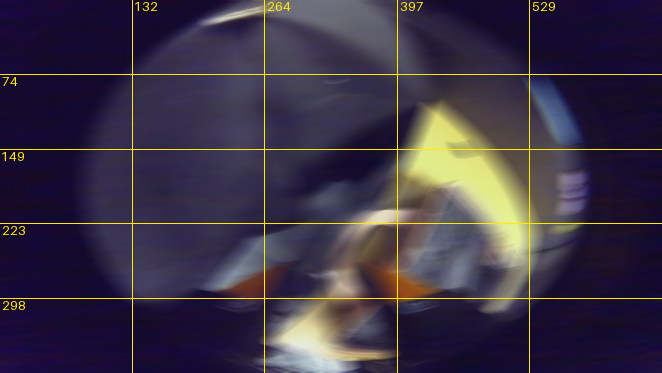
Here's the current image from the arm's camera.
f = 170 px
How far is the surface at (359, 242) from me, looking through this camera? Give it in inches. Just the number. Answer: 8.3
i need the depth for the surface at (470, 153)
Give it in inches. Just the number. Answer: 13.4
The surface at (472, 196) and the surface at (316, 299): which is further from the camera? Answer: surface at (472, 196)
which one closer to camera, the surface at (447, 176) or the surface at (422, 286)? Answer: surface at (422, 286)
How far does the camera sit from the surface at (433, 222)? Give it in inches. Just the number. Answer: 7.8
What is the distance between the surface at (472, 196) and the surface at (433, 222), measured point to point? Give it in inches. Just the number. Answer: 8.1
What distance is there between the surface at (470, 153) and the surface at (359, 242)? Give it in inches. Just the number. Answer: 16.6
